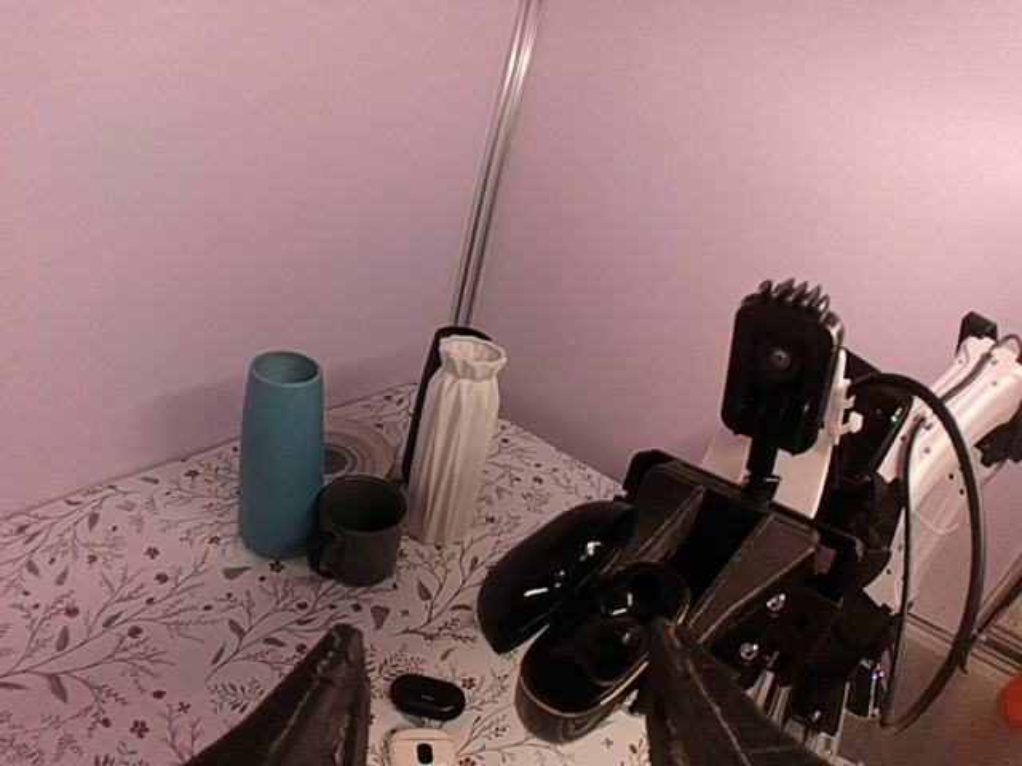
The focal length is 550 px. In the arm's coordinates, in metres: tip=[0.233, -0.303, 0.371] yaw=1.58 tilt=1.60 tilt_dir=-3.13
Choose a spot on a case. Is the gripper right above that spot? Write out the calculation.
Case: pixel (604, 658)
Where the gripper would land: below the image
Gap right in the image ≈ 0.023 m
Gap up in the image ≈ 0.008 m
Image right, in the arm's axes = (cos(yaw), sin(yaw)) = (cos(1.58), sin(1.58)) = (-0.009, 1.000)
Image up, in the arm's axes = (-sin(yaw), cos(yaw)) = (-1.000, -0.009)
Move = gap right × image right + gap up × image up = 0.023 × (-0.009, 1.000) + 0.008 × (-1.000, -0.009) = (-0.008, 0.023) m
Target = tip + move = (0.233, -0.303) + (-0.008, 0.023) = (0.225, -0.280) m
Distance to move = √((-0.008)² + 0.023²) = 0.024 m
Lined up (within 0.02 m)? 0.024 ≥ 0.02, so no
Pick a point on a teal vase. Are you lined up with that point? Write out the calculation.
Teal vase: pixel (281, 452)
Where the gripper would land: below the image
Gap right in the image ≈ -0.163 m
Gap up in the image ≈ 0.342 m
Image right, in the arm's axes = (cos(yaw), sin(yaw)) = (cos(1.58), sin(1.58)) = (-0.009, 1.000)
Image up, in the arm's axes = (-sin(yaw), cos(yaw)) = (-1.000, -0.009)
Move = gap right × image right + gap up × image up = -0.163 × (-0.009, 1.000) + 0.342 × (-1.000, -0.009) = (-0.341, -0.166) m
Target = tip + move = (0.233, -0.303) + (-0.341, -0.166) = (-0.108, -0.469) m
Distance to move = √((-0.341)² + (-0.166)²) = 0.379 m
Lined up (within 0.02 m)? 0.379 ≥ 0.02, so no
